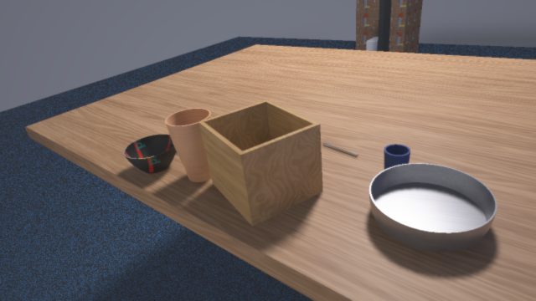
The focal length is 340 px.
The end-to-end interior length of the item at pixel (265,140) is 11 cm.
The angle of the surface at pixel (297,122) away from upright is 1°.
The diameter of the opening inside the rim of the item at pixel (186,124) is 6 cm.
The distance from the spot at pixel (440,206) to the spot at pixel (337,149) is 19 cm.
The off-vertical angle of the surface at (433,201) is 90°.
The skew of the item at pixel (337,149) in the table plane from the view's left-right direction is 47°.
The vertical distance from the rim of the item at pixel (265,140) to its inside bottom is 9 cm.
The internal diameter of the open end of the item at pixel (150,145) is 8 cm.
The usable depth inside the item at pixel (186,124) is 9 cm.
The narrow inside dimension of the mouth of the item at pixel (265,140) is 10 cm.
